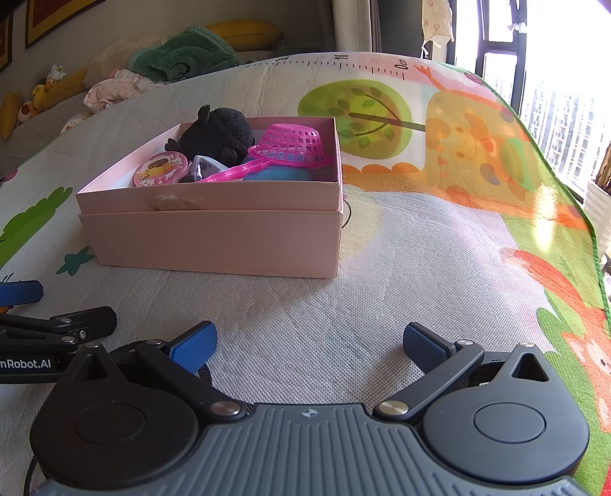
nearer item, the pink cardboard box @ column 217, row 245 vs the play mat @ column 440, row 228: The pink cardboard box
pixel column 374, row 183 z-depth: 12.5 inches
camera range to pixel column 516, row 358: 2.6 inches
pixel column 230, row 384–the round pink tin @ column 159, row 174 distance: 8.0 inches
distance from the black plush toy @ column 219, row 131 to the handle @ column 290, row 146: 3.1 inches
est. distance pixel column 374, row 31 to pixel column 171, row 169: 27.7 inches
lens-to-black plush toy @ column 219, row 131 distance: 10.0 inches
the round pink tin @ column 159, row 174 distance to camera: 9.2 inches
